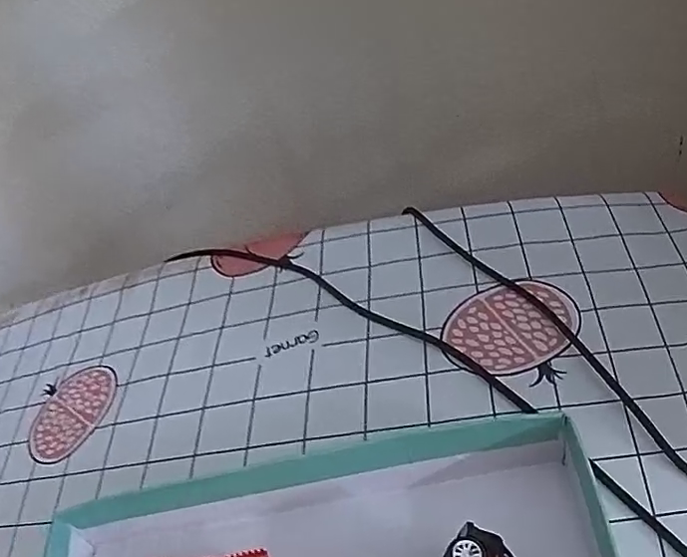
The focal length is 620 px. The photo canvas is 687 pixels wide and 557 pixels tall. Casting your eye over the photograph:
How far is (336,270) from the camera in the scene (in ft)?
1.20

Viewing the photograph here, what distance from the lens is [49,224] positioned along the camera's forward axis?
0.50m

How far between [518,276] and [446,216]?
71 mm

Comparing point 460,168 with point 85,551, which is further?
point 460,168

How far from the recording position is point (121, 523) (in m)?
0.25

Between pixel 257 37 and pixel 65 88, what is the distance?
0.15 meters

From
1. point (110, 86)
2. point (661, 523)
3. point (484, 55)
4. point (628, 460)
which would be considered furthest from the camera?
point (110, 86)

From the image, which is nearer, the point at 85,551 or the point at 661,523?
the point at 661,523

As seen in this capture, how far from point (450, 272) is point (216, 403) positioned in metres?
0.14

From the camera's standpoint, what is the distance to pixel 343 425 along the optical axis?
27.8 centimetres

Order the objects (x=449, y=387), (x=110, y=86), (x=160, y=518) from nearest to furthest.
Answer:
(x=160, y=518), (x=449, y=387), (x=110, y=86)

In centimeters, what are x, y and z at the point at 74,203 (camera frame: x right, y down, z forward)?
(-22.8, -7.6, 48.9)

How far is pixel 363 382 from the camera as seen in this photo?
29.5 cm

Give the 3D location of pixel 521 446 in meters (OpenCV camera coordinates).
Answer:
(0.069, 0.065, 0.225)

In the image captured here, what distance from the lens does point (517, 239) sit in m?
0.35

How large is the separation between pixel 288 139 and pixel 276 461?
0.27 metres

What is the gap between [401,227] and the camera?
0.38m

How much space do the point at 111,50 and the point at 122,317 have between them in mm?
194

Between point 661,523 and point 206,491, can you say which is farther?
point 206,491

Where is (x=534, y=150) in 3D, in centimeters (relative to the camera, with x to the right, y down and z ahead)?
(13.3, -9.8, 42.9)

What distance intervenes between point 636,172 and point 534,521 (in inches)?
12.31

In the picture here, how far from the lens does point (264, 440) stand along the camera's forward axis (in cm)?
28.5

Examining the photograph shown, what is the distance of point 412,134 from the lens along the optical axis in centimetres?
43.6
